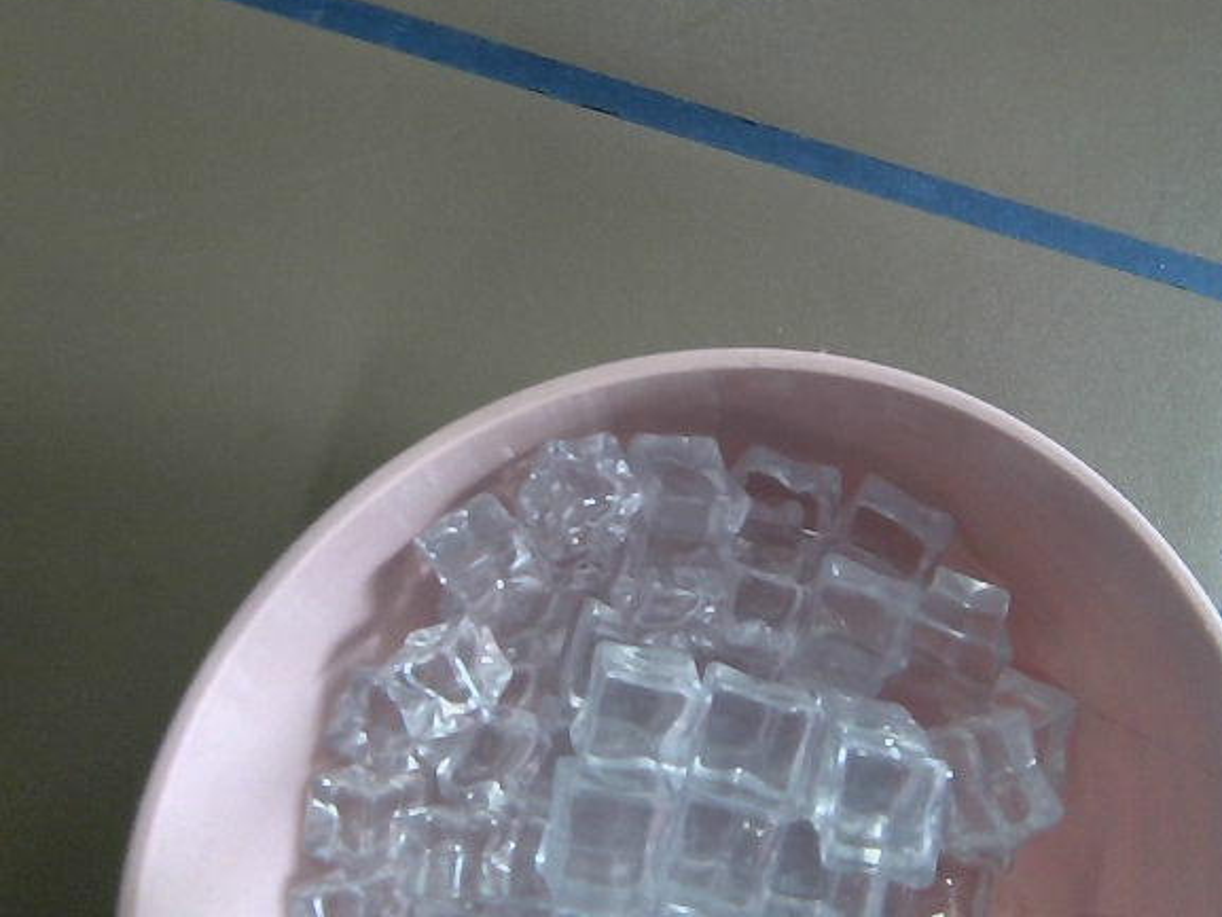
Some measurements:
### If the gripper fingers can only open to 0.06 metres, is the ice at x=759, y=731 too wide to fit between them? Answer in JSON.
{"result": false}

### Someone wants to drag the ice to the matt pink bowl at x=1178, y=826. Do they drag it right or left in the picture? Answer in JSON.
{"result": "right"}

